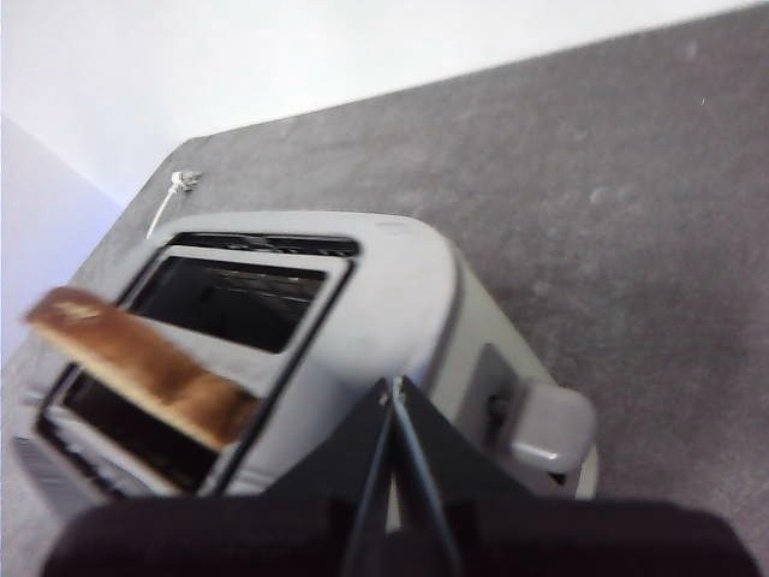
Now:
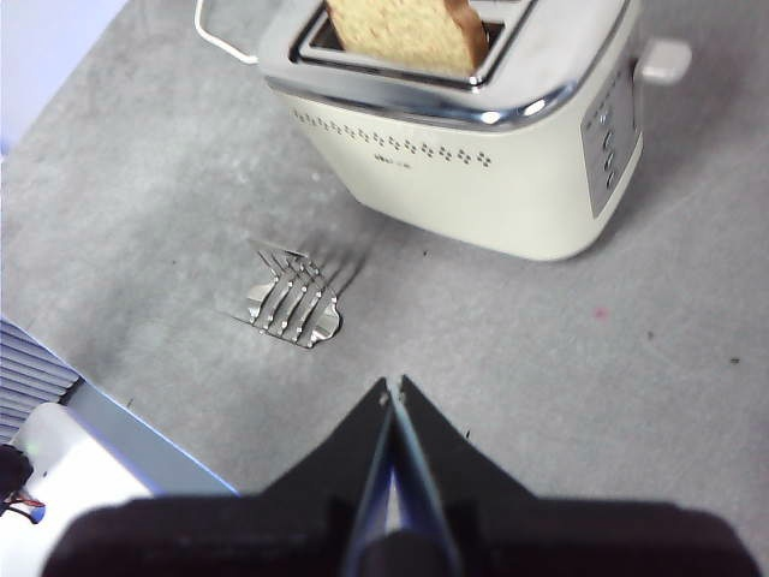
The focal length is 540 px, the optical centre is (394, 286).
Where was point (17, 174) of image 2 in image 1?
out of view
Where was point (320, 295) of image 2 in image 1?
out of view
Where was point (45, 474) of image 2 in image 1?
out of view
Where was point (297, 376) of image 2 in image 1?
out of view
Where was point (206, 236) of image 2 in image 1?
hidden
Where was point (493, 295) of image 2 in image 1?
out of view
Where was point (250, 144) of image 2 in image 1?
hidden
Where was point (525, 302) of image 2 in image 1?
out of view
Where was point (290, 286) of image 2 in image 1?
out of view
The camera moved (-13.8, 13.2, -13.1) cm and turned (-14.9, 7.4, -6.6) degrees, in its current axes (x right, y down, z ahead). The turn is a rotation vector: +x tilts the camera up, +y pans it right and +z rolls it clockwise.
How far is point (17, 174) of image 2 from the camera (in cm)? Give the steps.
In image 1: out of view, so can't triangulate
Depth: about 84.7 cm
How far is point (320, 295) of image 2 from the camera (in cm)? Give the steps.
In image 1: out of view, so can't triangulate
Depth: about 51.8 cm
